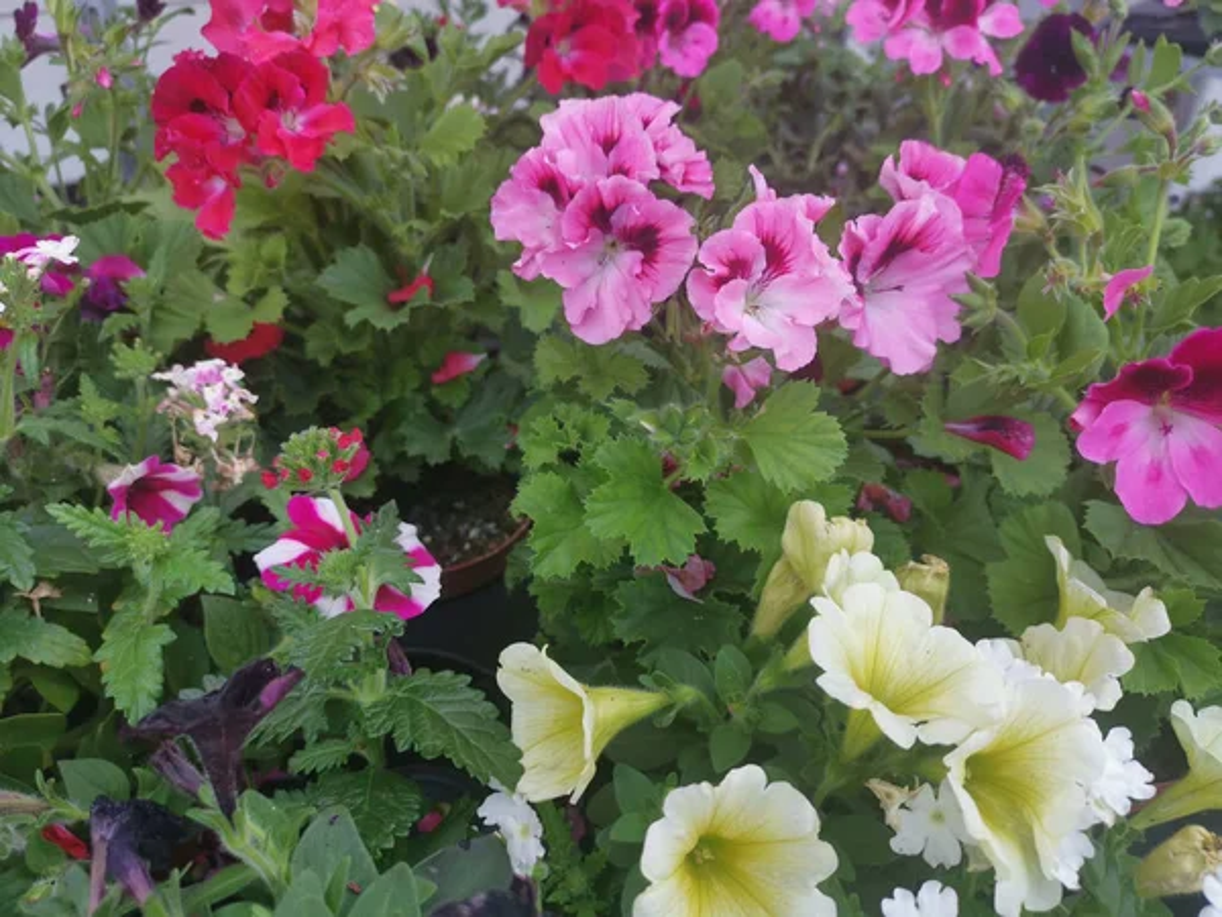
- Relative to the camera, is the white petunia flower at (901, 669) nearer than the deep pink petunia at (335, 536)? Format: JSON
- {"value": true}
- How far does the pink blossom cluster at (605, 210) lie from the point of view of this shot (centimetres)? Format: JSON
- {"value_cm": 56.5}
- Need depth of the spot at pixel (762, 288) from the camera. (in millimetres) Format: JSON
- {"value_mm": 558}
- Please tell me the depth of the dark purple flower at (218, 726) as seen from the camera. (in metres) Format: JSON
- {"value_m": 0.510}
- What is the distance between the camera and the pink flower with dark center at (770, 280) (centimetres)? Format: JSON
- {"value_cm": 55.8}
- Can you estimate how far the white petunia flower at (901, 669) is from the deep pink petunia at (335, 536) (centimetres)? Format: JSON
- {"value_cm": 22.5}
